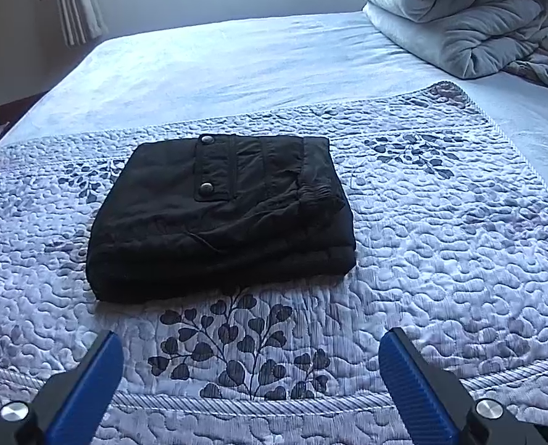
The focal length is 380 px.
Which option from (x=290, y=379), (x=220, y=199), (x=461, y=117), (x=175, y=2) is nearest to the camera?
(x=290, y=379)

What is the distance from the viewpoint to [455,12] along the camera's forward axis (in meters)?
0.846

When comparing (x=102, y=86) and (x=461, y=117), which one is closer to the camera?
(x=461, y=117)

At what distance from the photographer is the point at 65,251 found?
0.520 metres

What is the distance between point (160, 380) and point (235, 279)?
0.145 m

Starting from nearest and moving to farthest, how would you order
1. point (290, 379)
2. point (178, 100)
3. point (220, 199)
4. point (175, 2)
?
point (290, 379) → point (220, 199) → point (178, 100) → point (175, 2)

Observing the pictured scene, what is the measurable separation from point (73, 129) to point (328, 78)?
2.260ft

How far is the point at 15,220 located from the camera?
1.962ft

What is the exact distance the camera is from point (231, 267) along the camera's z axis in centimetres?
42.2

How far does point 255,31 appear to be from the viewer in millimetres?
1351

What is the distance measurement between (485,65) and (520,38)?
6.97 inches

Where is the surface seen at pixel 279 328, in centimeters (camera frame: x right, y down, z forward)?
(0.7, 11.3, 39.4)

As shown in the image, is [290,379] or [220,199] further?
[220,199]

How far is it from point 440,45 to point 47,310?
107.3cm

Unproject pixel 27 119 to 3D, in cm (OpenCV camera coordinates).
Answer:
(-79.9, -34.2, 101.2)

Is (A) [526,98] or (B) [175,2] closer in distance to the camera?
(A) [526,98]

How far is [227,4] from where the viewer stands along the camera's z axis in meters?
1.873

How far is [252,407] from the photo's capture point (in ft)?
1.097

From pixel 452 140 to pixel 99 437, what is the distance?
719mm

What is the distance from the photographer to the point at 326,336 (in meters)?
0.381

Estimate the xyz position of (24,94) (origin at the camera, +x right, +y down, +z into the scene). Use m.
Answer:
(-1.794, -0.944, 2.203)

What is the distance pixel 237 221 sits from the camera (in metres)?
0.431

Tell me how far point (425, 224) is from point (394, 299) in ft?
0.458
